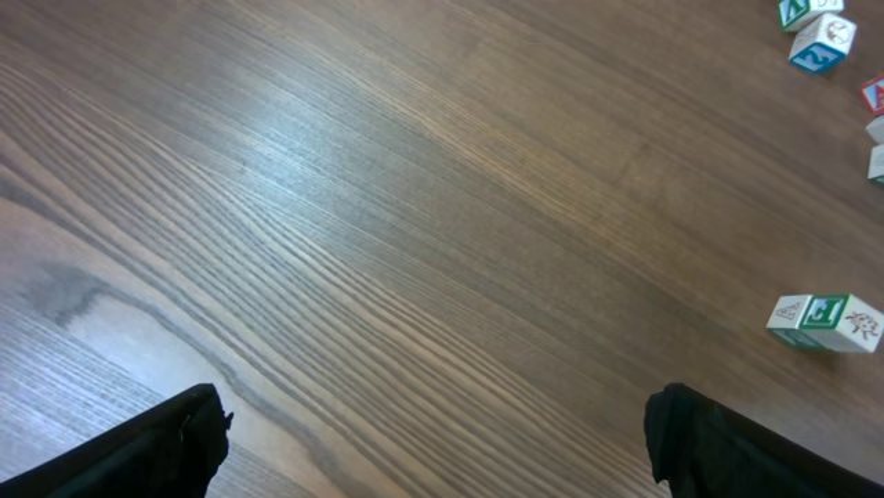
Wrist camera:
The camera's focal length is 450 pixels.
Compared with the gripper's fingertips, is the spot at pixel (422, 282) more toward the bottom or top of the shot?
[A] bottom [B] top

B

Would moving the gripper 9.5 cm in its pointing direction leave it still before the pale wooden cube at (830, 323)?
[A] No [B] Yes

B

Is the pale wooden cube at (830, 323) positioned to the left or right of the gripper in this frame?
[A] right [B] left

A

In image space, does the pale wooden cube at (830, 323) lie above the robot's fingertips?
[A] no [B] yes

B

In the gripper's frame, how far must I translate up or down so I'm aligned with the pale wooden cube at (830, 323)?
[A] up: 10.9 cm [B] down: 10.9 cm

B

